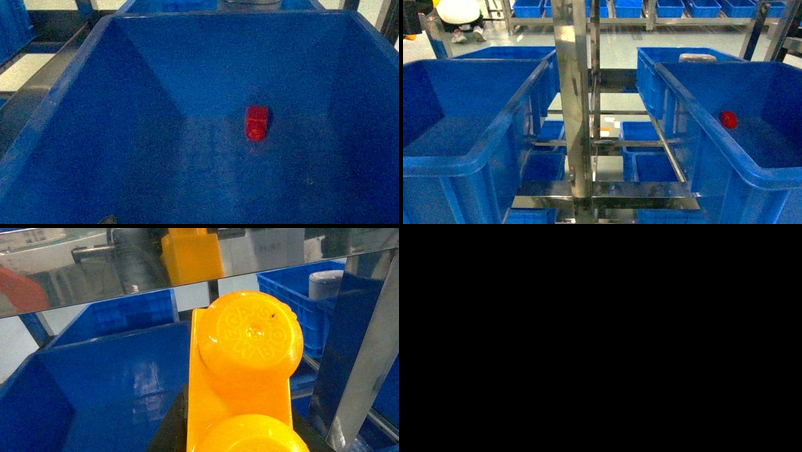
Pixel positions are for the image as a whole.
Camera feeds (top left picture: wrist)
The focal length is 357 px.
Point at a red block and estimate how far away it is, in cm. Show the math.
Location: (256, 121)
Edge pixels: (245, 123), (269, 123)
Size in the image = 269 - 245 = 24 px
Real size ≈ 3.5 cm
Distance from the camera = focal length · real size / size in the image = 357 · 3.5 / 24 = 52.1 cm
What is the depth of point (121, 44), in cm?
49.3
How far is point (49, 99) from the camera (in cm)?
31.9
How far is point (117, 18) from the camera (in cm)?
49.0
